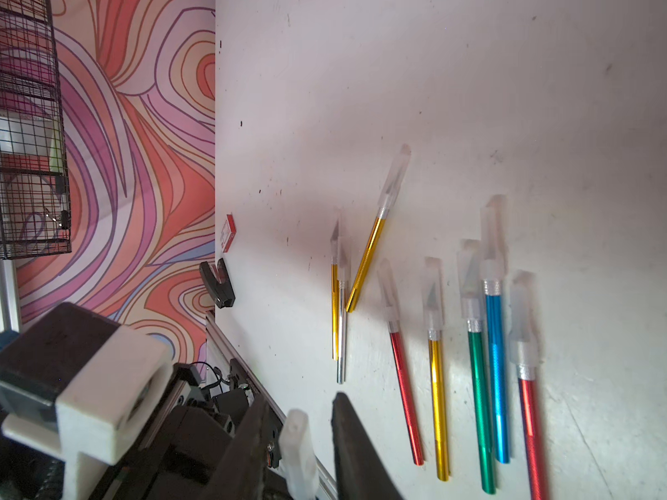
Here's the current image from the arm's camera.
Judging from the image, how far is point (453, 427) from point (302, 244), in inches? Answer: Approximately 8.8 inches.
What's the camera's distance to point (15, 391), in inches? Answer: Approximately 3.1 inches.
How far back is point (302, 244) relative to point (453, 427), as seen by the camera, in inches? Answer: Approximately 5.5 inches.
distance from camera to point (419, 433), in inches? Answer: Approximately 9.1 inches.
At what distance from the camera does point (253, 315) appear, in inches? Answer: Approximately 18.5 inches.
